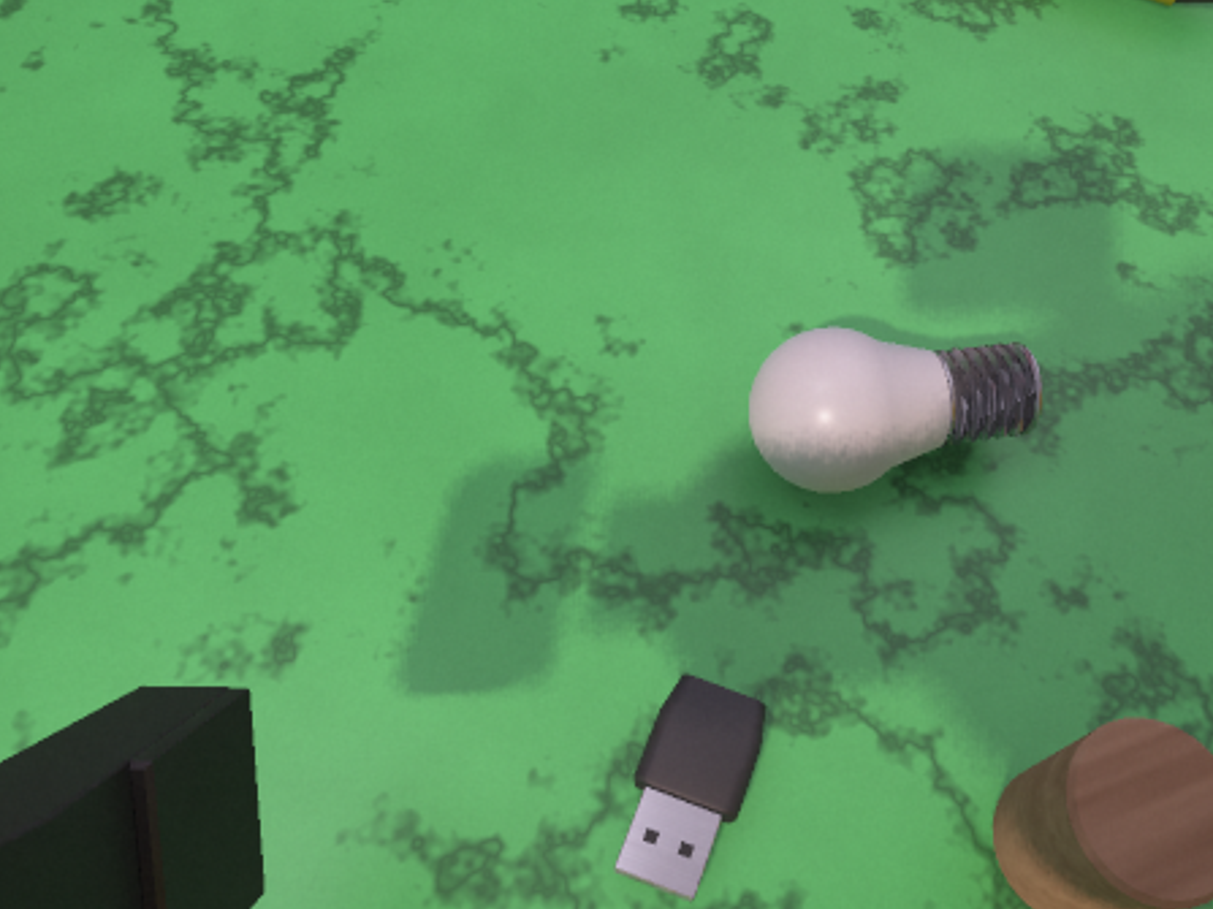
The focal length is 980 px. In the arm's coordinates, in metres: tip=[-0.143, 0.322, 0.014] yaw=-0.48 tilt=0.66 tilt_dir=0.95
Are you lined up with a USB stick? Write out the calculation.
USB stick: pixel (690, 782)
Going straight down, the gripper lands at: (710, 858)
Error right in the image ≈ -0.004 m
Error up in the image ≈ 0.009 m
Image right, in the arm's axes = (cos(yaw), sin(yaw)) = (cos(-0.48), sin(-0.48)) = (0.887, -0.462)
Image up, in the arm's axes = (-sin(yaw), cos(yaw)) = (0.462, 0.887)
Move = error right × image right + error up × image up = -0.004 × (0.887, -0.462) + 0.009 × (0.462, 0.887) = (0.001, 0.010) m
Goal = tip + move = (-0.143, 0.322) + (0.001, 0.010) = (-0.142, 0.332) m
Length of the move = √(0.001² + 0.010²) = 0.010 m
Lined up (within 0.02 m)? 0.010 < 0.02, so yes
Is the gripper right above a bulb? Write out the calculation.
Bulb: pixel (883, 402)
Going straight down, the gripper lands at: (710, 858)
Error right in the image ≈ 0.024 m
Error up in the image ≈ 0.064 m
Image right, in the arm's axes = (cos(yaw), sin(yaw)) = (cos(-0.48), sin(-0.48)) = (0.887, -0.462)
Image up, in the arm's axes = (-sin(yaw), cos(yaw)) = (0.462, 0.887)
Move = error right × image right + error up × image up = 0.024 × (0.887, -0.462) + 0.064 × (0.462, 0.887) = (0.051, 0.046) m
Goal = tip + move = (-0.143, 0.322) + (0.051, 0.046) = (-0.092, 0.368) m
Length of the move = √(0.051² + 0.046²) = 0.069 m
Lined up (within 0.02 m)? 0.069 ≥ 0.02, so no
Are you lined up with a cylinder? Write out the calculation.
Cylinder: pixel (1119, 826)
Going straight down, the gripper lands at: (710, 858)
Error right in the image ≈ 0.048 m
Error up in the image ≈ 0.001 m
Image right, in the arm's axes = (cos(yaw), sin(yaw)) = (cos(-0.48), sin(-0.48)) = (0.887, -0.462)
Image up, in the arm's axes = (-sin(yaw), cos(yaw)) = (0.462, 0.887)
Move = error right × image right + error up × image up = 0.048 × (0.887, -0.462) + 0.001 × (0.462, 0.887) = (0.043, -0.021) m
Goal = tip + move = (-0.143, 0.322) + (0.043, -0.021) = (-0.100, 0.301) m
Length of the move = √(0.043² + (-0.021)²) = 0.048 m
Lined up (within 0.02 m)? 0.048 ≥ 0.02, so no
